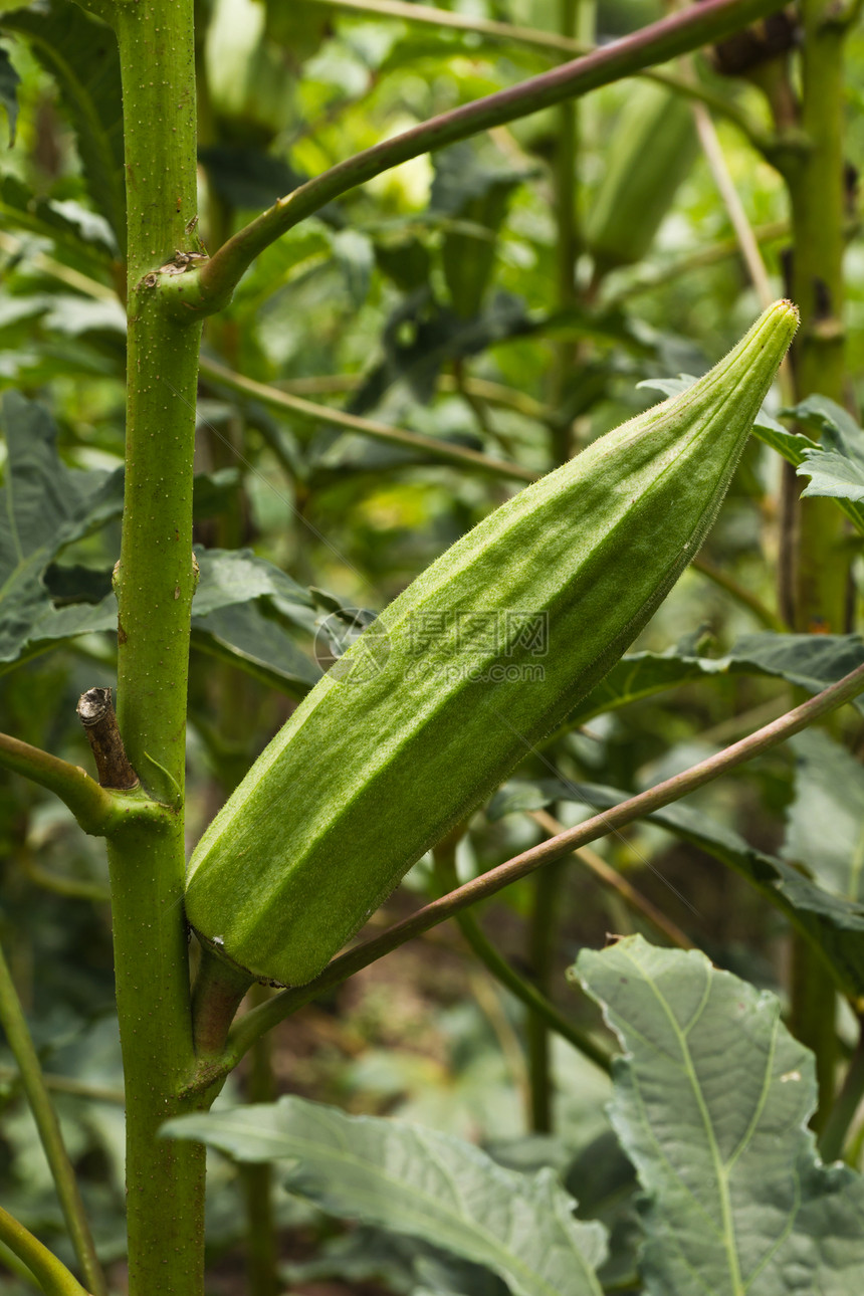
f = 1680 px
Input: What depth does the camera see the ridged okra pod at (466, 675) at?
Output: Around 28.0 cm
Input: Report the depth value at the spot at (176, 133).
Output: Around 26.2 cm
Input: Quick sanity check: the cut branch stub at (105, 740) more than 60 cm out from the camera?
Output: Nope
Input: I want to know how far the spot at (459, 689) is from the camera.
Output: Around 28.0 cm
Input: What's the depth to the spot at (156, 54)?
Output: Around 26.1 cm
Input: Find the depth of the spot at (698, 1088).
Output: Around 29.0 cm
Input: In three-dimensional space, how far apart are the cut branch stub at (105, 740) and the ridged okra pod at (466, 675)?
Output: Around 6.0 cm
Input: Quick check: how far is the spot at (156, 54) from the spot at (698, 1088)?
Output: Around 19.2 cm
